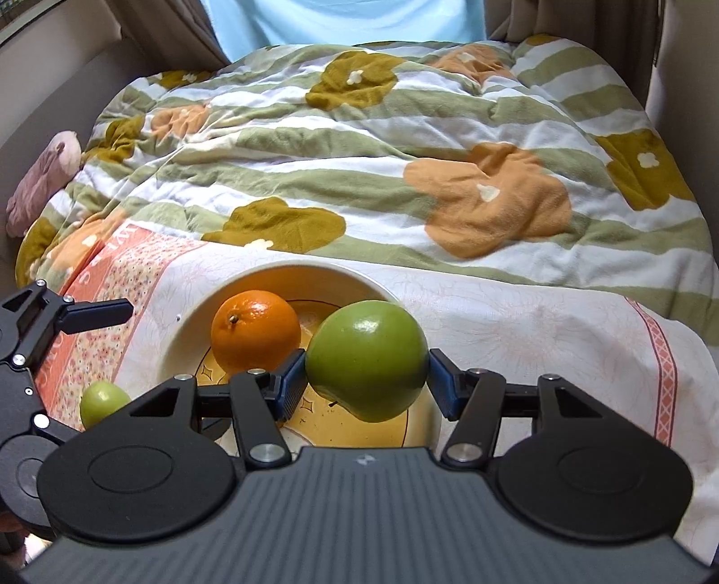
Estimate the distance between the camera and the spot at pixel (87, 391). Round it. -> 20 centimeters
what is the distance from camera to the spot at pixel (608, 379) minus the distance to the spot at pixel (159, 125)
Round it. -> -69 centimeters
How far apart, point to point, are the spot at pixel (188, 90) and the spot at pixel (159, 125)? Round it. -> 26 centimeters
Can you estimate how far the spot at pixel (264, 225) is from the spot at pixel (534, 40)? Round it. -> 90 centimeters
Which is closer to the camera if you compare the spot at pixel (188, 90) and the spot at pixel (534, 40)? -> The spot at pixel (534, 40)
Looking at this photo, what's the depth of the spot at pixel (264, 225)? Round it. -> 58 centimeters
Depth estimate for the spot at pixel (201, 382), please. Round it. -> 23 centimeters
